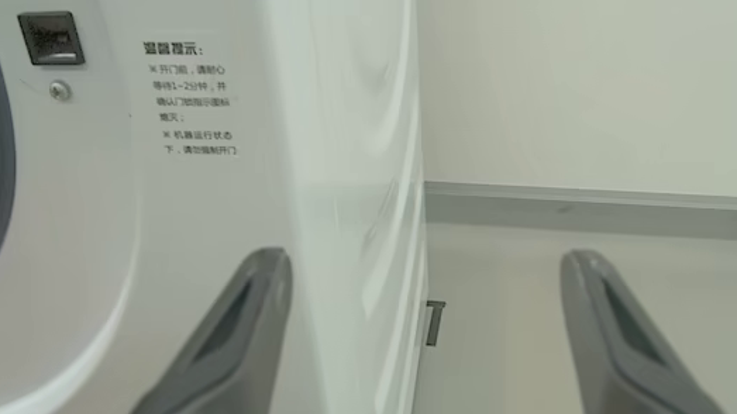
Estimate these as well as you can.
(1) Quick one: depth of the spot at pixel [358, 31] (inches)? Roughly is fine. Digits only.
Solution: 14
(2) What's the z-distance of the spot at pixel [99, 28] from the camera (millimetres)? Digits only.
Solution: 257
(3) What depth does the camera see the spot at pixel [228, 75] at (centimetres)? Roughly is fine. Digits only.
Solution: 24
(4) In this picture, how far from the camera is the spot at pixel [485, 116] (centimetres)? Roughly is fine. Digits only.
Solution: 84
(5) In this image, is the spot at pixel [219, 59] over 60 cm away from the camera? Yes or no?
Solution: no
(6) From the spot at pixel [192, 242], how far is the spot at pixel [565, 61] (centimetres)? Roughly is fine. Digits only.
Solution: 61
